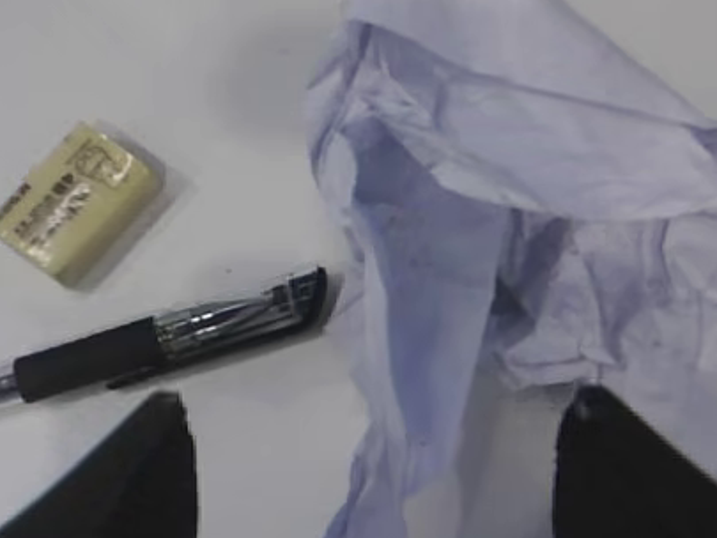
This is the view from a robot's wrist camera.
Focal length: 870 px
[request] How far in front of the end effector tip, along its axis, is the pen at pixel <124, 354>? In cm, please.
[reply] Around 5.8 centimetres
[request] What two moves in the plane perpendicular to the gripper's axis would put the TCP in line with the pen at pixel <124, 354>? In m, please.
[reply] 0.051 metres to the left, then 0.026 metres down
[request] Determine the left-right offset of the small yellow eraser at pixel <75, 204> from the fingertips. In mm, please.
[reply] 63 millimetres to the left
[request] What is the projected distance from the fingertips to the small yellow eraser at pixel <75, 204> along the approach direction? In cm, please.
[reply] Around 7.9 centimetres
